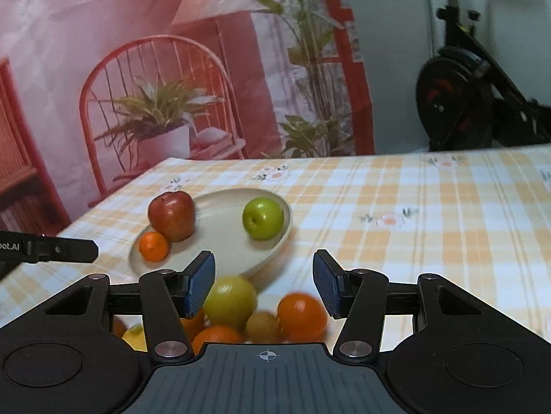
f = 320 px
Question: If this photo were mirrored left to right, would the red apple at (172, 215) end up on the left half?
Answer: no

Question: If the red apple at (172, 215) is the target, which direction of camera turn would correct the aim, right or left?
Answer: left

